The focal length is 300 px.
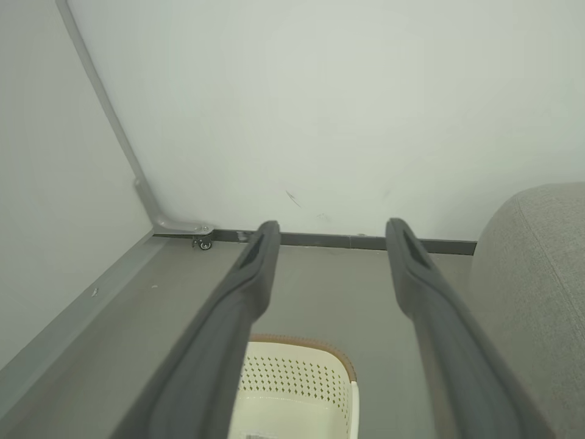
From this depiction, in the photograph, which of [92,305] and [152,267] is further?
[152,267]

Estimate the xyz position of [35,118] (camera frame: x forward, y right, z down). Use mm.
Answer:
(778, -623, -244)

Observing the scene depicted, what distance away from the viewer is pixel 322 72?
0.698m

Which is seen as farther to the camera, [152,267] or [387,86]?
[152,267]

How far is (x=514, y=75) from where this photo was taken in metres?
0.577

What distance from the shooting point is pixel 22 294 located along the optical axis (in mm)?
727

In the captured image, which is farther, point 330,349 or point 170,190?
point 170,190

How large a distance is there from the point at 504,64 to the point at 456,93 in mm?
96

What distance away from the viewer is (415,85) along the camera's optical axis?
25.51 inches

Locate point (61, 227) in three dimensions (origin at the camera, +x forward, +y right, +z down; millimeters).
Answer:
(824, -602, 23)

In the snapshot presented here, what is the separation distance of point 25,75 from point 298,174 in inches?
27.14

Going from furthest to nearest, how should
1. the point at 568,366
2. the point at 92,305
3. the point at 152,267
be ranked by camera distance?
1. the point at 152,267
2. the point at 92,305
3. the point at 568,366

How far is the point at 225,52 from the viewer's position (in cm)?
74.4

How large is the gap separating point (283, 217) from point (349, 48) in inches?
19.05

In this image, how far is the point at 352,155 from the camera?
2.557ft

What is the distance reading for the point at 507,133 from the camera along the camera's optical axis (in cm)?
63.7

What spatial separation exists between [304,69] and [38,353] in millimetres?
940

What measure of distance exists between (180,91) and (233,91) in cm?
15.3

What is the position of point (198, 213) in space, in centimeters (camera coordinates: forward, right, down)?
(105.8, -31.6, -2.1)

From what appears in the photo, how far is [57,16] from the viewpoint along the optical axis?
0.831 metres

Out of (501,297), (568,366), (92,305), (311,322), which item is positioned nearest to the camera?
(568,366)

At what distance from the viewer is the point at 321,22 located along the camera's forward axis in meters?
0.646

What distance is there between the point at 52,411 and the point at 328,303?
0.670 meters
